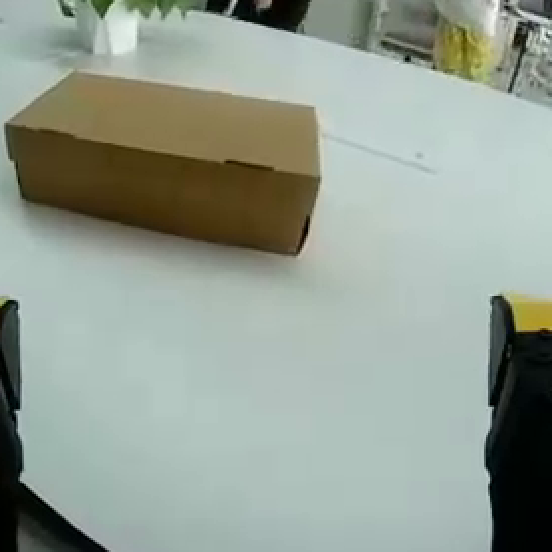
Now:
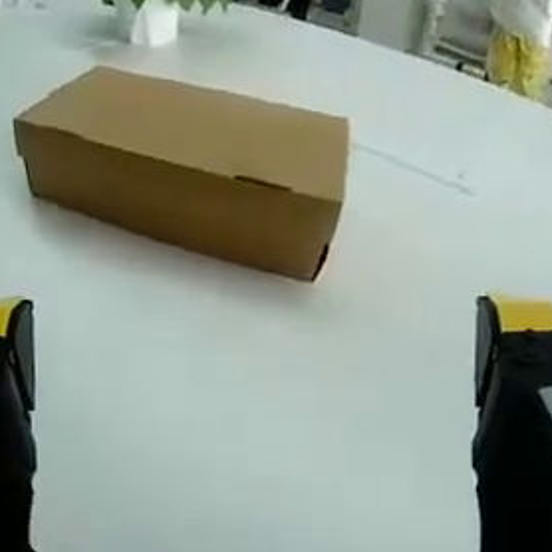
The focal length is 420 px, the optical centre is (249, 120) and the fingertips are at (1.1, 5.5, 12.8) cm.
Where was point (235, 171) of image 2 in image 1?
[223, 156]
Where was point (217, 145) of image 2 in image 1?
[201, 136]
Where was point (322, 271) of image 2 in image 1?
[305, 245]
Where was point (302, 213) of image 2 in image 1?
[283, 192]
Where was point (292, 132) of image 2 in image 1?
[266, 121]
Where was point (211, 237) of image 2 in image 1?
[196, 222]
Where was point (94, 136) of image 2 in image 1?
[85, 134]
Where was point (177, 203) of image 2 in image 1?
[164, 192]
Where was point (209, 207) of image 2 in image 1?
[195, 193]
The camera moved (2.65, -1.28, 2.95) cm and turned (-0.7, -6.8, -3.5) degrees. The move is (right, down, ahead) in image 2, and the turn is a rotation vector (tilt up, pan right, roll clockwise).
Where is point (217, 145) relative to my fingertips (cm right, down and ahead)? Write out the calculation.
Same point in image 1: (201, 136)
Lens distortion: small
Corrected for the turn = (201, 136) rotated by (0.7, 6.8, 3.5) degrees = (250, 129)
Shift in x = 250 - 217 = 33 px
Pixels from centre = 250 - 249 = 1 px
Depth = (focal length * move right - pixels from centre * move ahead) / shift = (420 * 2.65 - 1 * 2.95) / 33 = (1113 - 2.95) / 33 = 1110.05 / 33 = 33.6 cm
Right of the camera = (x - centre x) * depth / focal length = (217 - 249) * 33.6 / 420 = -2.6 cm
Down from the camera = (y - centre y) * depth / focal length = (145 - 120) * 33.6 / 420 = 2.0 cm
From the fingertips = (right, down, depth) - fingertips = (-2.6, 2.0, 33.6) - (1.1, 5.5, 12.8) = (-3.7, -3.5, 20.8) cm
If I closed now, would that point be between the fingertips? no
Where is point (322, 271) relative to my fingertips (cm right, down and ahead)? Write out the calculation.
Same point in image 1: (305, 245)
Lens distortion: too large to triangulate
Depth by eye ~ 34.8 cm
Right of the camera ~ 6.4 cm
Down from the camera ~ 13.2 cm
From the fingertips = (right, down, depth) - fingertips = (6.4, 13.2, 34.8) - (1.1, 5.5, 12.8) = (5.3, 7.7, 22.0) cm
If I closed now, would that point be between the fingertips? no
